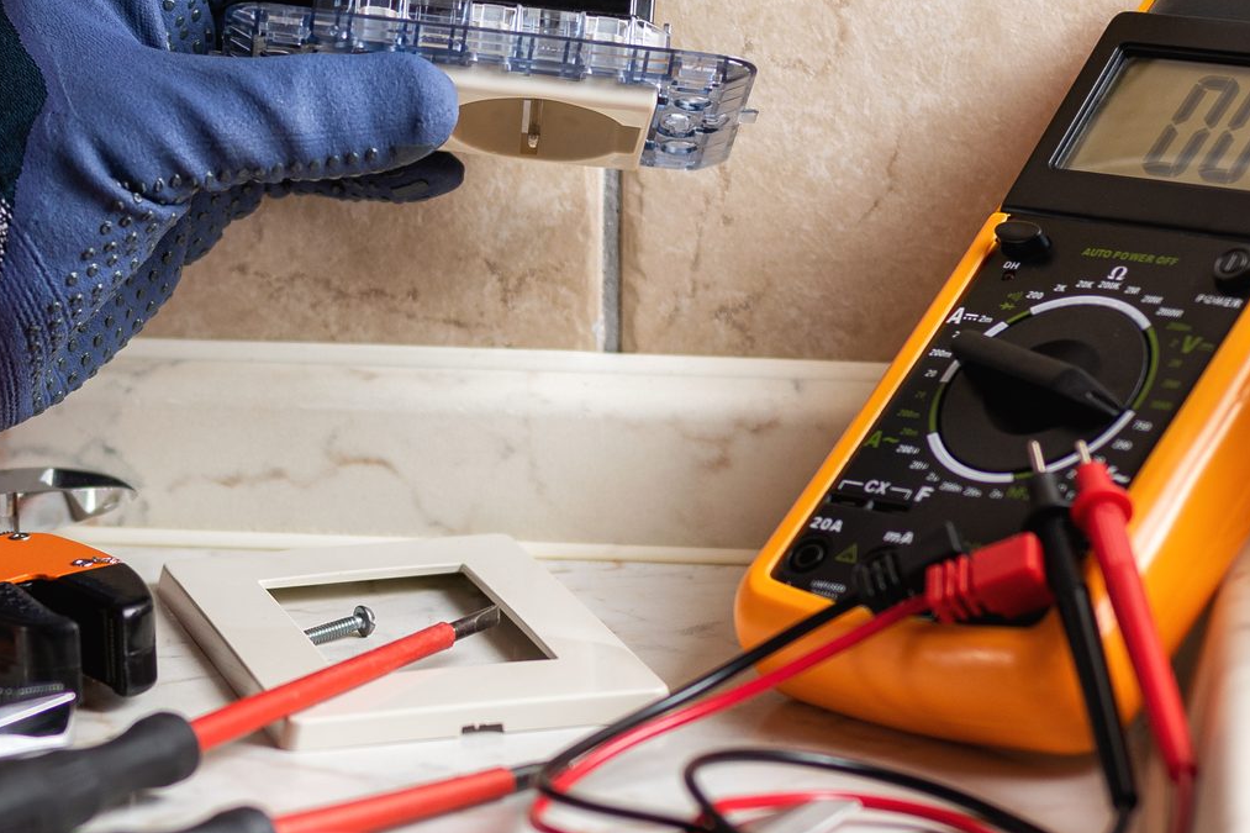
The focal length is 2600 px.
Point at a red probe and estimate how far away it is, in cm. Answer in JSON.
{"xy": [1132, 609], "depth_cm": 56.0}
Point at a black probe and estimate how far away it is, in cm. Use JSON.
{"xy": [1077, 627], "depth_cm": 56.2}
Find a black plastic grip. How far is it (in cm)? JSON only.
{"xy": [20, 801], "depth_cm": 51.5}
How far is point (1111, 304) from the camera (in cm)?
65.3
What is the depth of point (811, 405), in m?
0.765
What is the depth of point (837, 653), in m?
0.596
